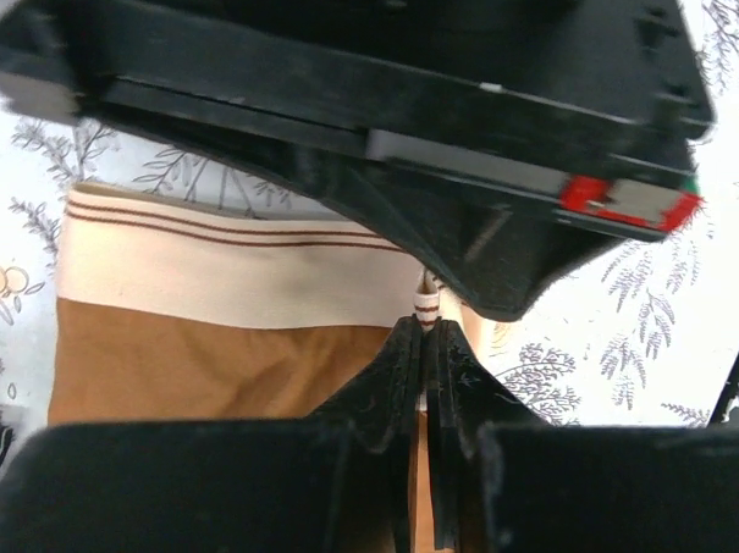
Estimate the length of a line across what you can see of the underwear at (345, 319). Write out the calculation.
Physical size ~ 15.8 cm
Endpoints: (58, 303), (508, 329)
Apparent size = sqrt((508 - 58)**2 + (329 - 303)**2) = 451 px
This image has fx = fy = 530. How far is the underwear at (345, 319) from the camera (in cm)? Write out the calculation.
Depth = focal length * physical size / apparent size = 530 * 15.8 / 451 = 18.6 cm
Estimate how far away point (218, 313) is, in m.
0.185
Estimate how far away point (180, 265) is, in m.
0.179
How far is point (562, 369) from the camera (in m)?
0.201
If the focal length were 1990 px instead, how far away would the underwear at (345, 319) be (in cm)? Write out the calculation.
Depth = focal length * physical size / apparent size = 1990 * 15.8 / 451 = 69.7 cm
